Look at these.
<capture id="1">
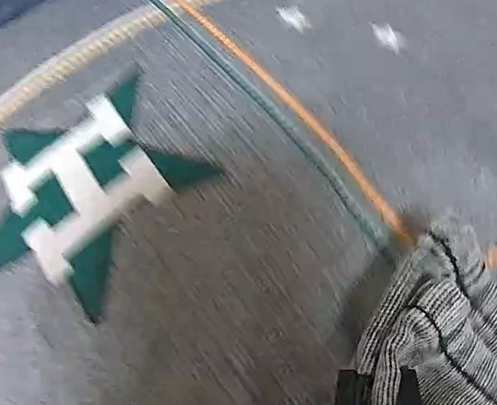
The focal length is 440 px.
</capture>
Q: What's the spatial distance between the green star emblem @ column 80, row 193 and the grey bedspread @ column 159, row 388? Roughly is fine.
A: 8 cm.
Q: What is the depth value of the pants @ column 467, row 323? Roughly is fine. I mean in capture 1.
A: 12 cm.
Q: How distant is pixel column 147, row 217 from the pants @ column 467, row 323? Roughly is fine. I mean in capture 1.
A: 12 cm.
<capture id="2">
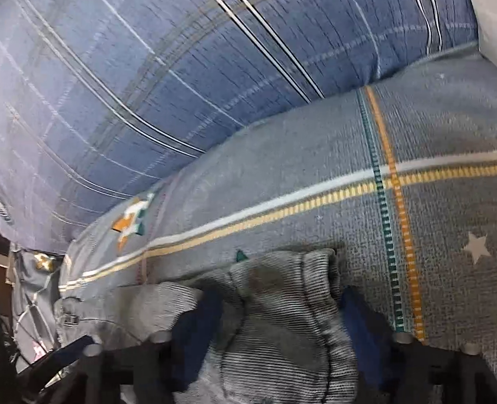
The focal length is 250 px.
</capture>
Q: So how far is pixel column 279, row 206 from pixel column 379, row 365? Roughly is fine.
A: 13 cm.
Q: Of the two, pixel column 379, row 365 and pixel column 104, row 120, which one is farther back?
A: Pixel column 104, row 120.
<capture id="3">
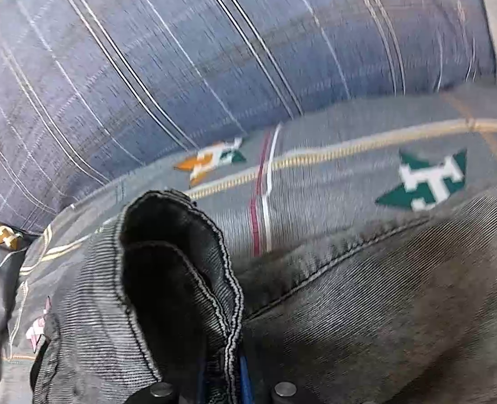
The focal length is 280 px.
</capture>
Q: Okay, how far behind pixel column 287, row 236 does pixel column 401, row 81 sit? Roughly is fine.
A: 9 cm.
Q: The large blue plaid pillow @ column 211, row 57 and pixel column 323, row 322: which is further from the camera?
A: The large blue plaid pillow @ column 211, row 57.
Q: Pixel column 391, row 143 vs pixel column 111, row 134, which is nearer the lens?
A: Pixel column 391, row 143.
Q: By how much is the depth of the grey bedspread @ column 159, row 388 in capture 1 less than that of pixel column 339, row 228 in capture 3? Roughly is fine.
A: 7 cm.
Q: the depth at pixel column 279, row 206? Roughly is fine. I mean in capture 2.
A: 18 cm.
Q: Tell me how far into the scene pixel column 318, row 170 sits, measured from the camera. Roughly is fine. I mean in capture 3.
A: 25 cm.
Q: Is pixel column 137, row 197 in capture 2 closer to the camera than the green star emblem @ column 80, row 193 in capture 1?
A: No.
